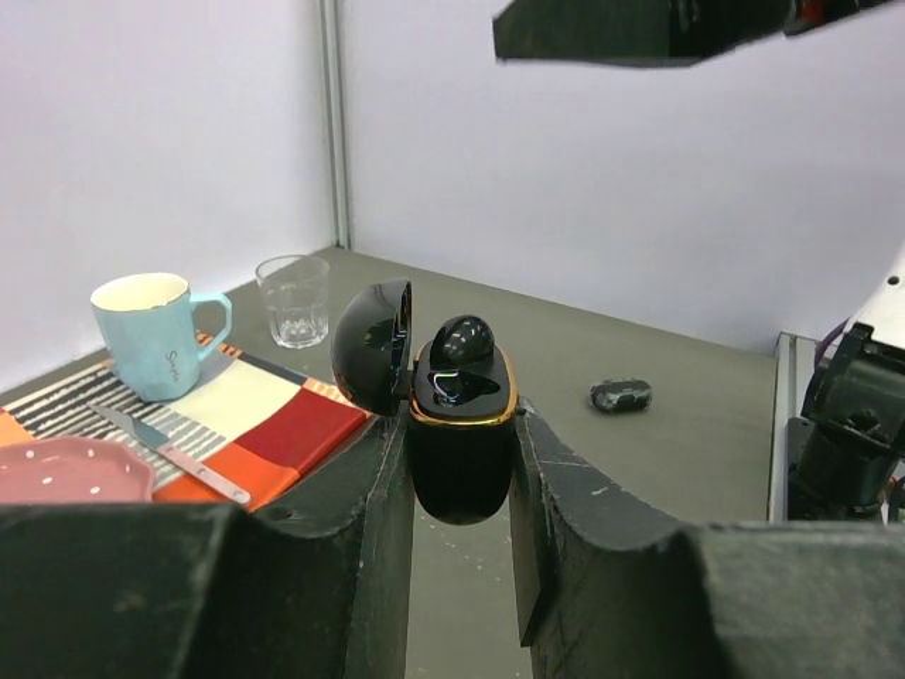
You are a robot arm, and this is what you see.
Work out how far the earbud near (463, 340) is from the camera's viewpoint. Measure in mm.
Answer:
131 millimetres
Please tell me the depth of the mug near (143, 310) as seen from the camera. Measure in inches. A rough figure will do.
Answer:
19 inches
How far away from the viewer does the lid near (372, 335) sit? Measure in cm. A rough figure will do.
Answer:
11 centimetres
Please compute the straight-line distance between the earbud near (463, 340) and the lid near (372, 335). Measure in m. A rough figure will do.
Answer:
0.03 metres
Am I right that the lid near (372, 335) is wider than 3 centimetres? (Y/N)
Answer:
N
